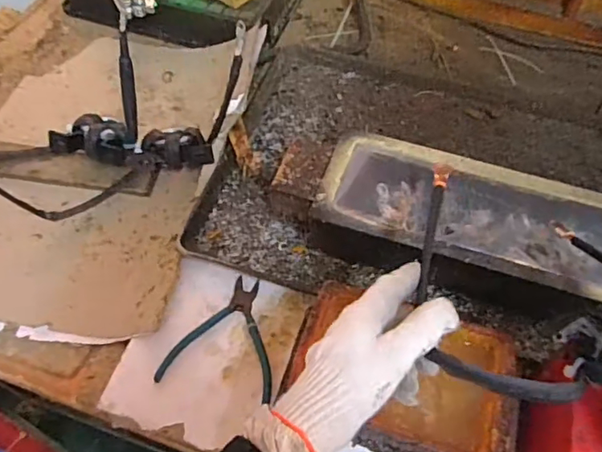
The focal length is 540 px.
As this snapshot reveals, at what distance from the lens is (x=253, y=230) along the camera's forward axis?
67.2 cm

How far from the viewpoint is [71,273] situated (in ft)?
2.199

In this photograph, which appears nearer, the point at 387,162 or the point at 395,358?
the point at 395,358

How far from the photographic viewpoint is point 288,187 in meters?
0.619

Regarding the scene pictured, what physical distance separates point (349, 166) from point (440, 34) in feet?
1.445

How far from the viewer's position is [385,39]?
901 millimetres

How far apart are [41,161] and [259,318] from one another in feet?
1.298

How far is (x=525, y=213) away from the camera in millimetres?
589

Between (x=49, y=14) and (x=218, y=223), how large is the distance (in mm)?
545

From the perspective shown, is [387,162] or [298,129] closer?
[387,162]

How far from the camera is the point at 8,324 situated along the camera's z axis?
0.633 meters

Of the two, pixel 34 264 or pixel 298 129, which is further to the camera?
pixel 298 129

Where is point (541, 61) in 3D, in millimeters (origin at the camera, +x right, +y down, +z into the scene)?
(405, -277, 887)

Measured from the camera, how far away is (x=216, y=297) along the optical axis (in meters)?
0.623

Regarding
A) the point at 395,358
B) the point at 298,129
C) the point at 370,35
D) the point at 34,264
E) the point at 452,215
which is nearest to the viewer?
the point at 395,358

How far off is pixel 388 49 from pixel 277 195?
1.337 ft

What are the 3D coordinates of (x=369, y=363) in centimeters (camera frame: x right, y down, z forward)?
(4.4, 8.8, 34.2)

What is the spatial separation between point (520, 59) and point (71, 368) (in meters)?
0.810

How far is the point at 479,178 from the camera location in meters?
0.610

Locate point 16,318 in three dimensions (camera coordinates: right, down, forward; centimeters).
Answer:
(-33.1, 10.7, 63.8)

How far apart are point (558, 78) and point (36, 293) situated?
0.836 meters

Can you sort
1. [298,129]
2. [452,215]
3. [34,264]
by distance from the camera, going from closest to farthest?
[452,215] → [34,264] → [298,129]

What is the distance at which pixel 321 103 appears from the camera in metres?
0.800
